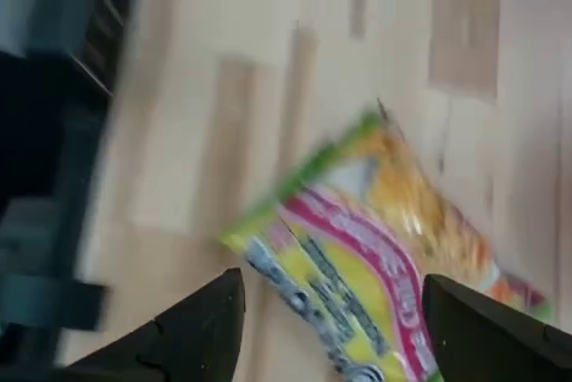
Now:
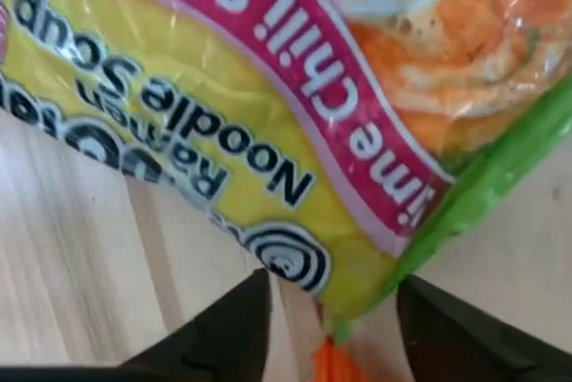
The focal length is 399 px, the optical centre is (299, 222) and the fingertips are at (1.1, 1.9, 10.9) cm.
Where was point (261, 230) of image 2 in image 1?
[362, 365]
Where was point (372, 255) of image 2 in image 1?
out of view
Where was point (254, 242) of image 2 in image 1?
[354, 370]
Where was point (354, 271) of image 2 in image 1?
out of view
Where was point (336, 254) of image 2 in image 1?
out of view
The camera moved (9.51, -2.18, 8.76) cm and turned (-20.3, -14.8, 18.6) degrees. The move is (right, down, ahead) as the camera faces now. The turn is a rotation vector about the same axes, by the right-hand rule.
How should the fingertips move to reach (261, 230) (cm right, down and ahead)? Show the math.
Match in image 1: (362, 365)
Lens distortion: small
Without the rotation = (362, 365) rotated by (20.3, 14.8, -18.6) degrees = (490, 180)
Parallax in x = 490 - 261 = 229 px
Pixels from centre = 490 - 299 = 191 px
Depth = (focal length * move right - pixels from centre * move ahead) / parallax = (399 * 9.51 - 191 * 8.76) / 229 = (3794.49 - 1673.16) / 229 = 2121.33 / 229 = 9.3 cm
Right of the camera = (x - centre x) * depth / focal length = (261 - 299) * 9.3 / 399 = -0.9 cm
Down from the camera = (y - centre y) * depth / focal length = (230 - 222) * 9.3 / 399 = 0.2 cm
From the fingertips = (right, down, depth) - fingertips = (-0.9, 0.2, 9.3) - (1.1, 1.9, 10.9) = (-2.0, -1.7, -1.6) cm
Would the fingertips close on that exact spot? no
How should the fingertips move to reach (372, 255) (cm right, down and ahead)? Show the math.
Match in image 1: out of view, so can't triangulate
Depth ≈ 9.0 cm
Right of the camera = (x - centre x) * depth / focal length = (372 - 299) * 9.0 / 399 = 1.6 cm
Down from the camera = (y - centre y) * depth / focal length = (255 - 222) * 9.0 / 399 = 0.7 cm
From the fingertips = (right, down, depth) - fingertips = (1.6, 0.7, 9.0) - (1.1, 1.9, 10.9) = (0.5, -1.2, -1.9) cm
Would the fingertips close on that exact spot? maybe
